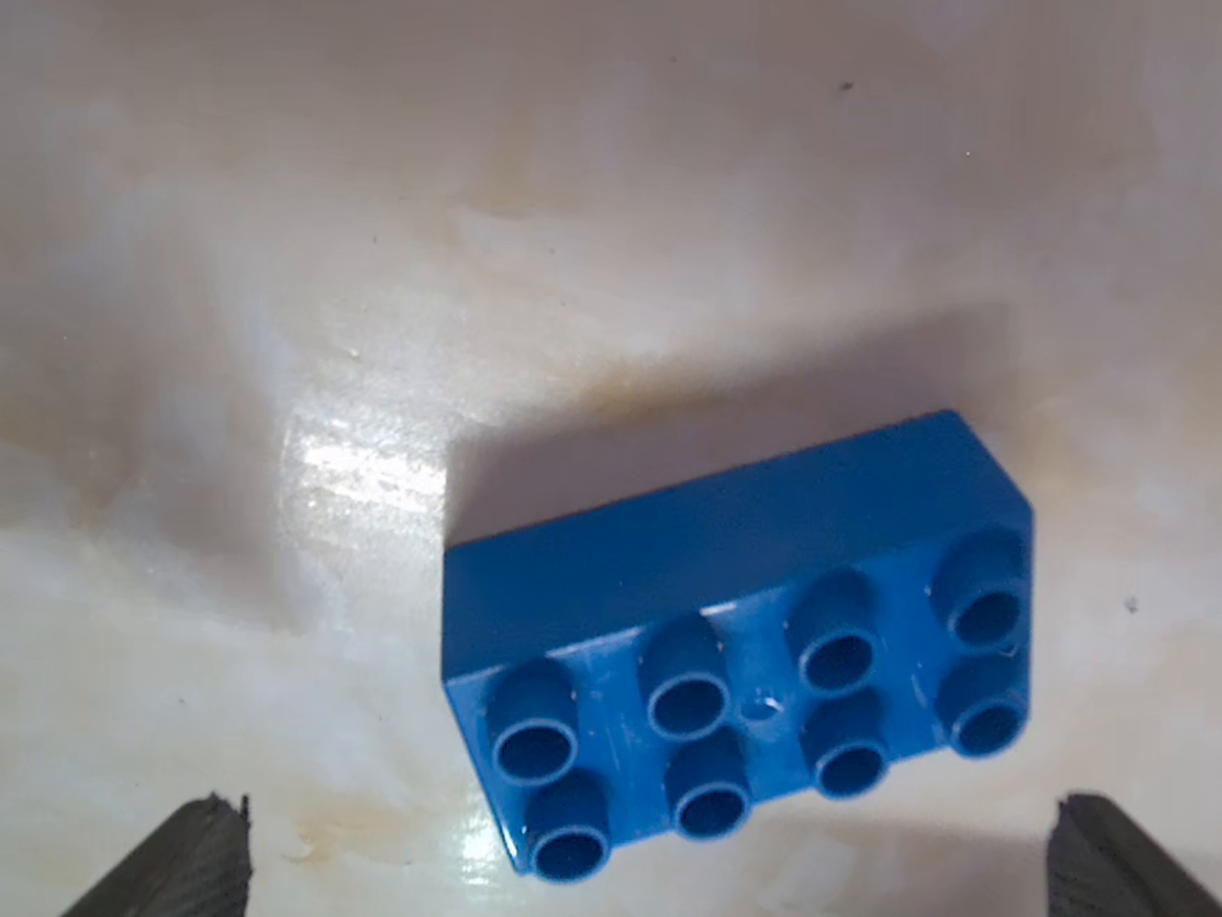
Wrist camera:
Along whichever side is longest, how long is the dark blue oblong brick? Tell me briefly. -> The longest side of the dark blue oblong brick is approximately 2.5 inches.
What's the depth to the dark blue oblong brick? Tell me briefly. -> Looking through the camera, the dark blue oblong brick is about 3.9 inches away.
